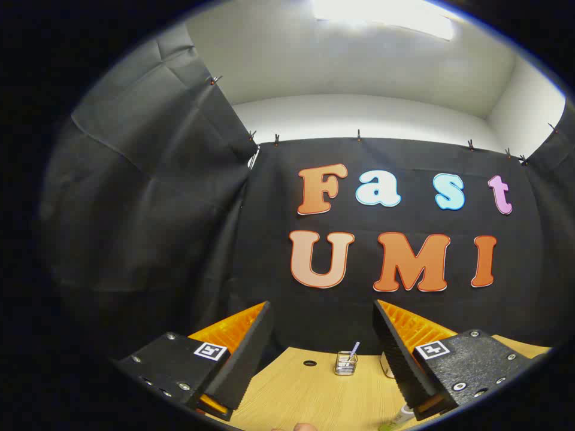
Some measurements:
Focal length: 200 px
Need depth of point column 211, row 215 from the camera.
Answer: About 0.823 m from the camera.
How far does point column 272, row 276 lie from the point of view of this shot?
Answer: Roughly 0.858 m from the viewpoint.
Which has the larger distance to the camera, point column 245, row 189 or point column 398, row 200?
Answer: Point column 245, row 189, I'd say.
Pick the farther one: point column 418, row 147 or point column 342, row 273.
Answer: That's point column 418, row 147.
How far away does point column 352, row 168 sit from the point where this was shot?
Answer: It's roughly 0.991 m from the lens.
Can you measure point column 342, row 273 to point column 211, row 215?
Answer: Estimated: 0.632 m.
